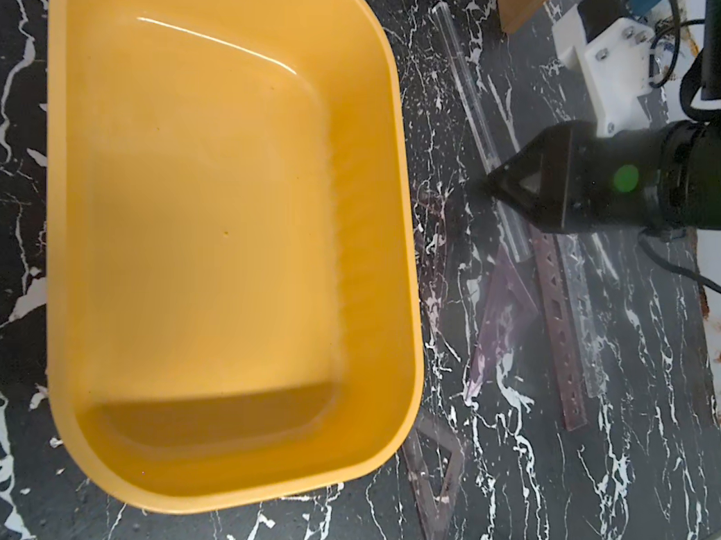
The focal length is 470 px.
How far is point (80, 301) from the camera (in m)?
0.213
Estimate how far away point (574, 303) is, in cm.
43.9
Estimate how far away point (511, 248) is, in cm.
39.8
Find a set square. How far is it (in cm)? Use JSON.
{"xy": [433, 484], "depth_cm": 31.8}
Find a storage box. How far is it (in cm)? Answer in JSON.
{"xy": [214, 203], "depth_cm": 25.4}
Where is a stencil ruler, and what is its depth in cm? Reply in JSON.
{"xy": [560, 317], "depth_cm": 42.3}
